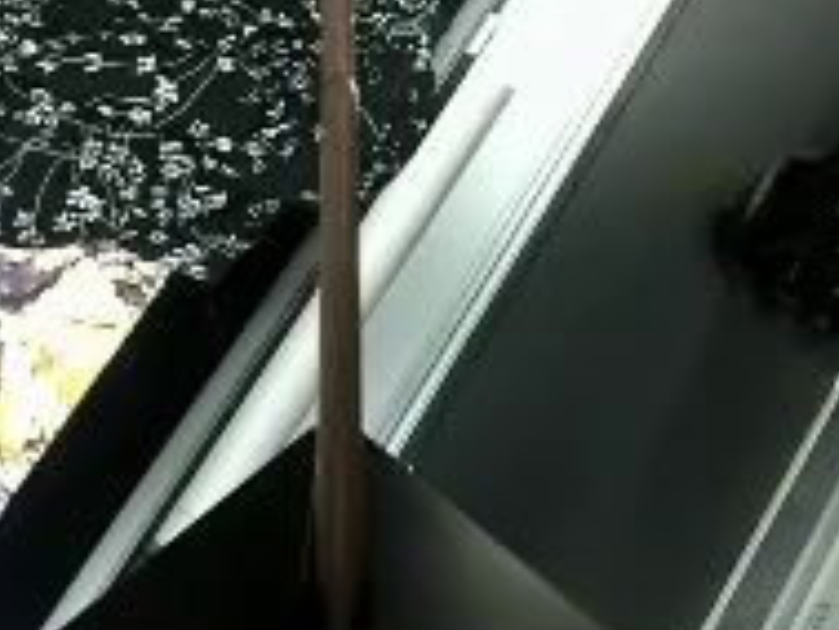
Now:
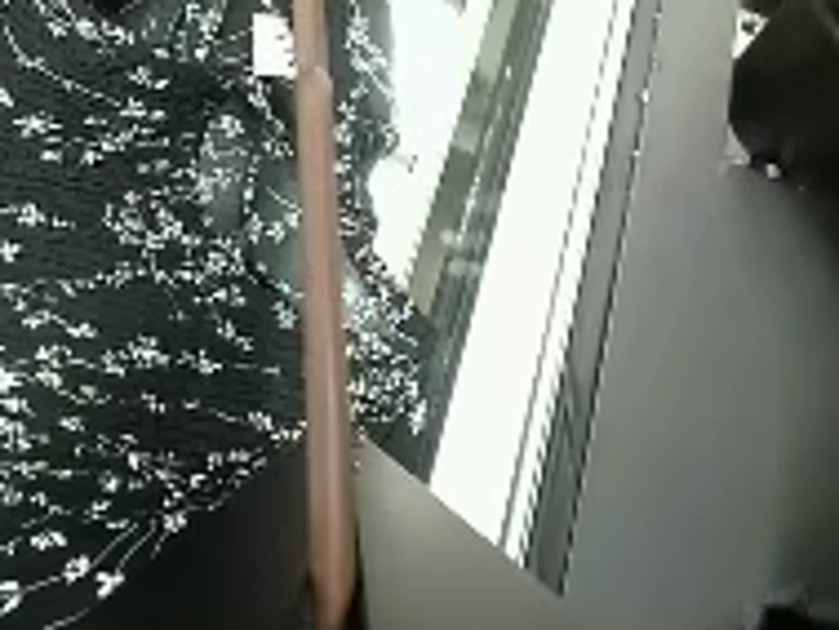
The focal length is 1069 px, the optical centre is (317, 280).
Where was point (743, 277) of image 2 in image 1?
out of view
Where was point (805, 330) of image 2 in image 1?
out of view
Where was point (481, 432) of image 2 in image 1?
out of view
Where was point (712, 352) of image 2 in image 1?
out of view
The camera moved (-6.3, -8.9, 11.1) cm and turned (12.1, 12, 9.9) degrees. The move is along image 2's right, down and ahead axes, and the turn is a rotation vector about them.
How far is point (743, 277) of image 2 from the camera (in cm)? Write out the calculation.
Same point in image 1: out of view, so can't triangulate
Estimated depth ≈ 45.8 cm
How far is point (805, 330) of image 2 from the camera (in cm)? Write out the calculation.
Same point in image 1: out of view, so can't triangulate
Estimated depth ≈ 45.4 cm
